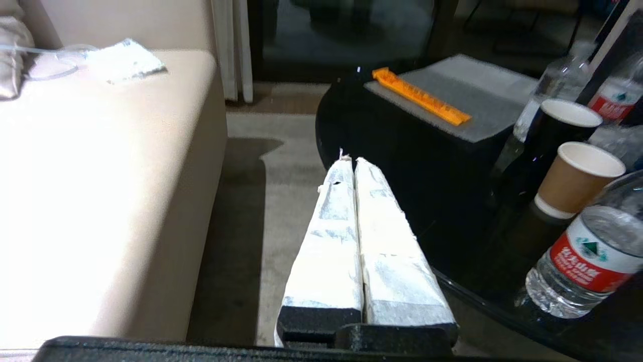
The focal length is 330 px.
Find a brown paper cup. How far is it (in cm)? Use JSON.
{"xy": [583, 169], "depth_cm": 43.0}
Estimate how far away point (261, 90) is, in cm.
167.7
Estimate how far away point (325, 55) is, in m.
1.686
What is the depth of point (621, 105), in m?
0.614
